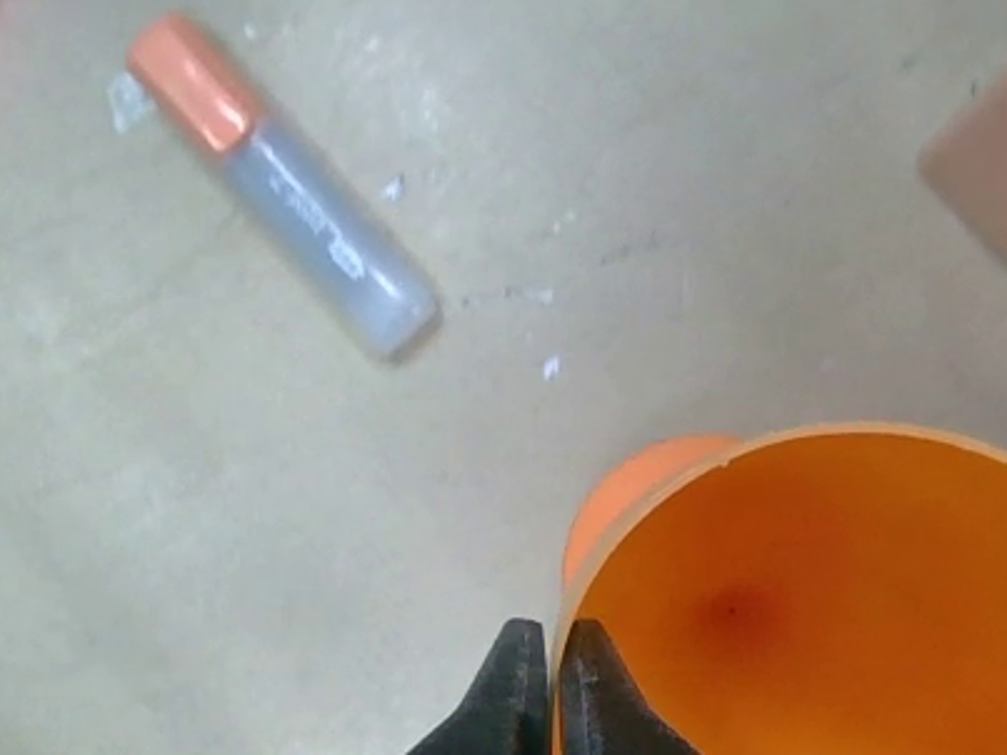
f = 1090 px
**Please tell me how long the orange cap is.**
0.042 meters

**I want to know how far the orange cap is from the camera.**
0.309 meters

**The orange cap less wide than 0.041 meters?**
yes

